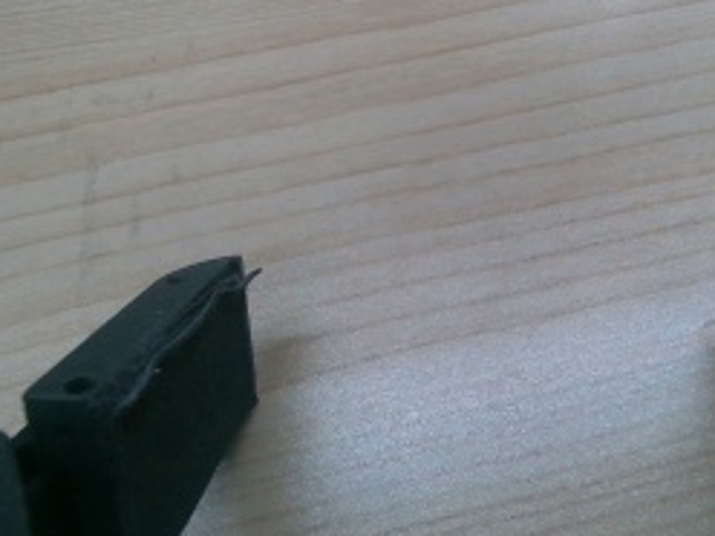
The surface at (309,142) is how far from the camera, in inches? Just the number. 5.1
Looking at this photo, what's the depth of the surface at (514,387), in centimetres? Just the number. 10.2
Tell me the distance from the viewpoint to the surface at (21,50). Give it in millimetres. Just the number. 150
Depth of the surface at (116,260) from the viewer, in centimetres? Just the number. 12.2
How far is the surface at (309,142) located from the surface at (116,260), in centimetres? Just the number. 4.2
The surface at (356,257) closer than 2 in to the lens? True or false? false
